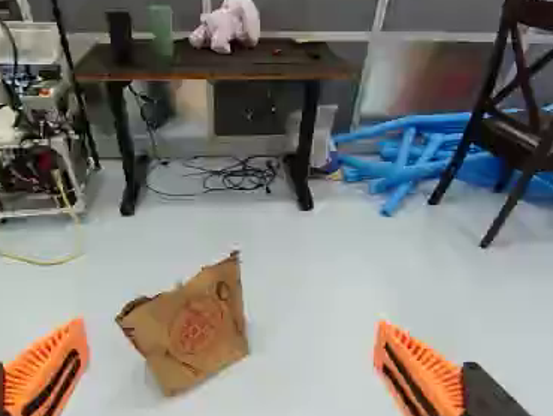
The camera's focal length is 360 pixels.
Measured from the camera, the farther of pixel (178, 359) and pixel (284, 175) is pixel (284, 175).
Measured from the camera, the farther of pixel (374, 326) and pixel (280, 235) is pixel (280, 235).
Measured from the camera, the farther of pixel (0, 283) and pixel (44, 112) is pixel (44, 112).
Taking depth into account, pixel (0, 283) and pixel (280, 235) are 115cm apart.
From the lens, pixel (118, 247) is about 146cm away.
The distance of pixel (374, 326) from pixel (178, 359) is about 68cm.
